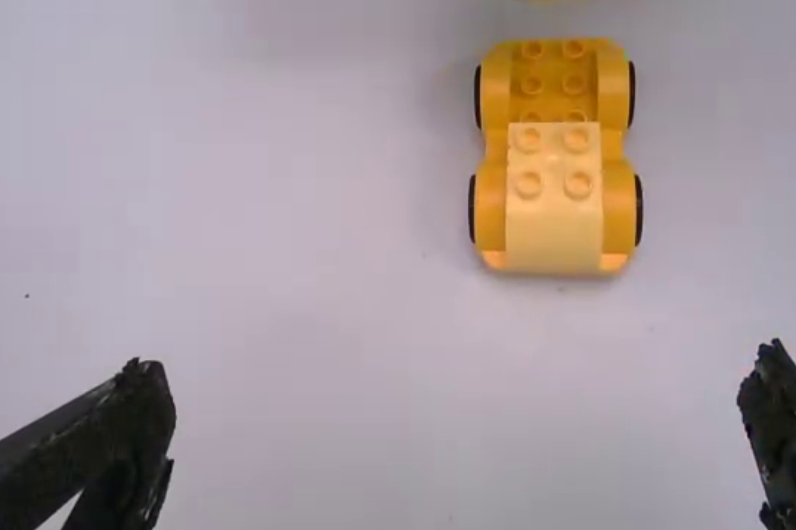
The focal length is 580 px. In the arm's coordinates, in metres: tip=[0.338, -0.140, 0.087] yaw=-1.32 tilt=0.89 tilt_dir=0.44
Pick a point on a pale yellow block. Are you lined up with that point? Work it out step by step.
Pale yellow block: pixel (553, 231)
Where the gripper would land if lowered straight down: (526, 415)
Offset right in the image ≈ 0.016 m
Offset up in the image ≈ 0.057 m
Image right, in the arm's axes = (cos(yaw), sin(yaw)) = (cos(-1.32), sin(-1.32)) = (0.248, -0.969)
Image up, in the arm's axes = (-sin(yaw), cos(yaw)) = (0.969, 0.248)
Move = offset right × image right + offset up × image up = 0.016 × (0.248, -0.969) + 0.057 × (0.969, 0.248) = (0.059, -0.001) m
New position = tip + move = (0.338, -0.140) + (0.059, -0.001) = (0.397, -0.141) m
Distance to move = √(0.059² + (-0.001)²) = 0.059 m
Lined up (within 0.02 m)? 0.059 ≥ 0.02, so no
